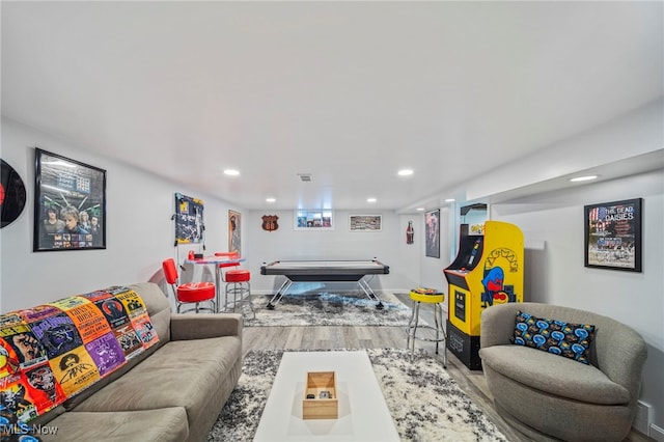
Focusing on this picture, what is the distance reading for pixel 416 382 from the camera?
239 cm

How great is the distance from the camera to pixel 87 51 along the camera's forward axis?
98 centimetres

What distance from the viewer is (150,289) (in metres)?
2.30

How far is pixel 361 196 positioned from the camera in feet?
15.0

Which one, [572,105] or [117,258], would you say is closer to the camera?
[572,105]

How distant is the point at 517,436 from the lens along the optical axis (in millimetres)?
1786

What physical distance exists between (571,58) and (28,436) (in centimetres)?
268

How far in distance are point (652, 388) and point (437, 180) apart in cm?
238

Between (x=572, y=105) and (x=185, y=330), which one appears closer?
(x=572, y=105)

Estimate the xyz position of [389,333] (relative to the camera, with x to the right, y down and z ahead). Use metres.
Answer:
(0.83, 1.62, 3.68)

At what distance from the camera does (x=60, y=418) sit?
129 cm

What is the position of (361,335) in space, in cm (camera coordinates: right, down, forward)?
(42, 161, 360)

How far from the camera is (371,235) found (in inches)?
259

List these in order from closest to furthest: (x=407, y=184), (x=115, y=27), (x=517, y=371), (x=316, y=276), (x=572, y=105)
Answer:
(x=115, y=27), (x=572, y=105), (x=517, y=371), (x=407, y=184), (x=316, y=276)

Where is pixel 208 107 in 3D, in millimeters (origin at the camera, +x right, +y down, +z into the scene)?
(-683, -626, 1409)

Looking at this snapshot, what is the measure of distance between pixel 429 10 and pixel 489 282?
265cm

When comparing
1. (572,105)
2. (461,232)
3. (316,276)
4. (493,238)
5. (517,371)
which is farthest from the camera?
(316,276)

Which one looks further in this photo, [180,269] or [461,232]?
[461,232]

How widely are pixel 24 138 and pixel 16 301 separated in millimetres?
1062

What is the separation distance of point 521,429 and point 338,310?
10.5 ft

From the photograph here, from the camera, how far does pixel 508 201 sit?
3.23 meters

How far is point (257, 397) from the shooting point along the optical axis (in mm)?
2158

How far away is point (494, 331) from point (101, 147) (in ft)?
12.1
